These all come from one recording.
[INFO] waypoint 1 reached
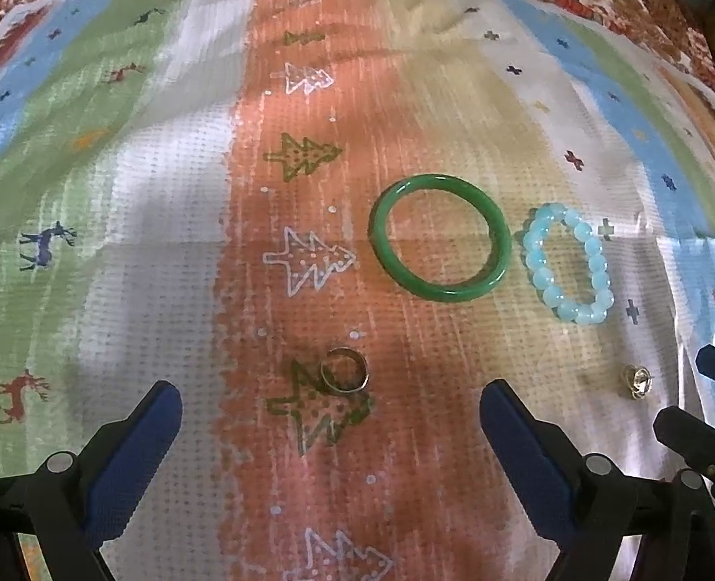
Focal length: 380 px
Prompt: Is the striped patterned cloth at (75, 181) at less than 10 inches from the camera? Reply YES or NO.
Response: YES.

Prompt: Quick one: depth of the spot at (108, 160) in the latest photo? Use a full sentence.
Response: The depth at the spot at (108, 160) in the latest photo is 6.9 inches.

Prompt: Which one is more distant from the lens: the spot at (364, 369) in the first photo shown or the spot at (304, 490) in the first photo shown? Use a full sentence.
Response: Seen from the camera, of the spot at (364, 369) in the first photo shown and the spot at (304, 490) in the first photo shown the further one is the spot at (364, 369) in the first photo shown.

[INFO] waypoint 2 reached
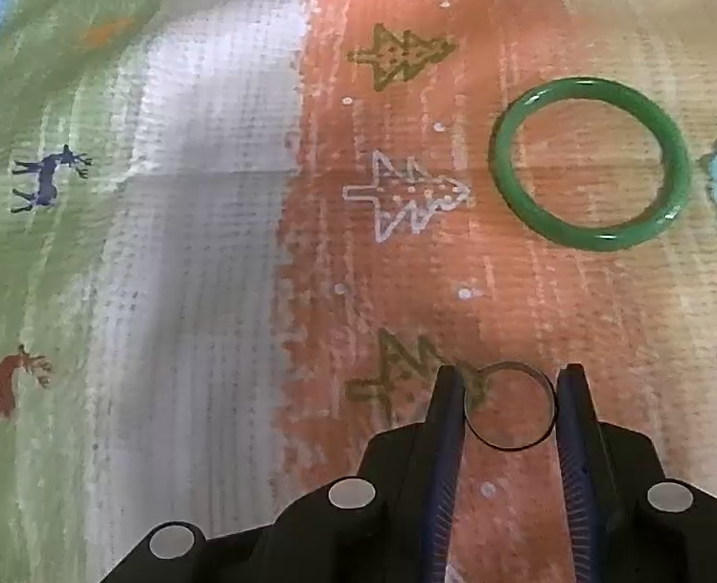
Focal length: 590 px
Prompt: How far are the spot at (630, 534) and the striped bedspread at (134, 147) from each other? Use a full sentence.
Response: Measured point to point, the spot at (630, 534) and the striped bedspread at (134, 147) are 8.2 inches apart.

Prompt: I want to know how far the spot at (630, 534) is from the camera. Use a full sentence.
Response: The spot at (630, 534) appears at a camera distance of 2.7 inches.

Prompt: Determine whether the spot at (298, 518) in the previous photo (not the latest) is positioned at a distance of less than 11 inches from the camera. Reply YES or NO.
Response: YES.

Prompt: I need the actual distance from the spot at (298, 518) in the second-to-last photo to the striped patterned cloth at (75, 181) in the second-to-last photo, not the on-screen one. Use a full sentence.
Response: The segment joining the spot at (298, 518) in the second-to-last photo and the striped patterned cloth at (75, 181) in the second-to-last photo has a length of 8.2 inches.

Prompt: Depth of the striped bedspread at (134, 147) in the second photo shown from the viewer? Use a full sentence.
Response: The striped bedspread at (134, 147) in the second photo shown sits 8.4 inches from the camera.

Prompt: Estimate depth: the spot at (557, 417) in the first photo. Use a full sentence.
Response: The z-distance from the camera to the spot at (557, 417) in the first photo is 6.3 inches.

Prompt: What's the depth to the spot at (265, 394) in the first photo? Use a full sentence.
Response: The spot at (265, 394) in the first photo appears at a camera distance of 5.7 inches.

